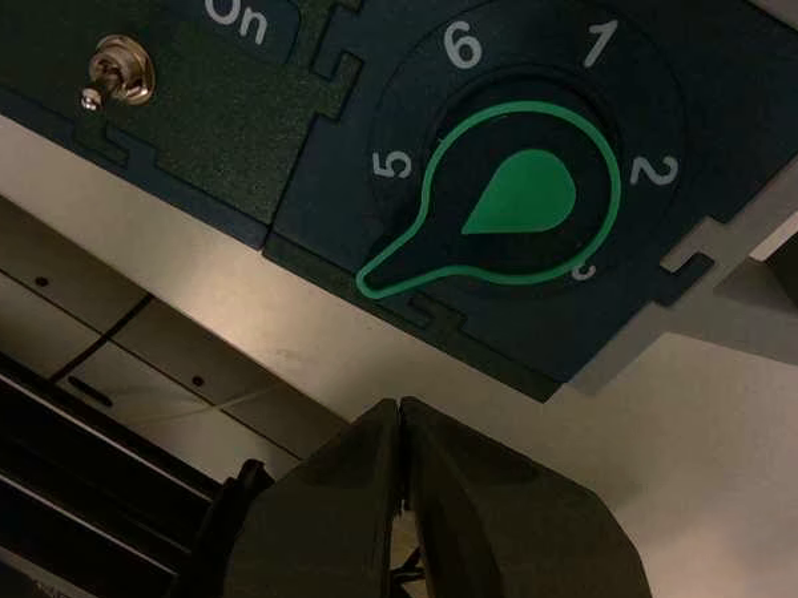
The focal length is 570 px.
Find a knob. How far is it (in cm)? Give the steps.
Pixel: (502, 202)
Edges: (477, 92), (494, 284)
Size in the image = √((494 - 477)² + (284 - 92)²) = 193 px
Real size ≈ 4.3 cm
Depth = focal length × real size / size in the image = 570 × 4.3 / 193 = 12.7 cm
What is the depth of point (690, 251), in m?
0.139
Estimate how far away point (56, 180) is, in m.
0.276
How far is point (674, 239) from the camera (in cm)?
13.8
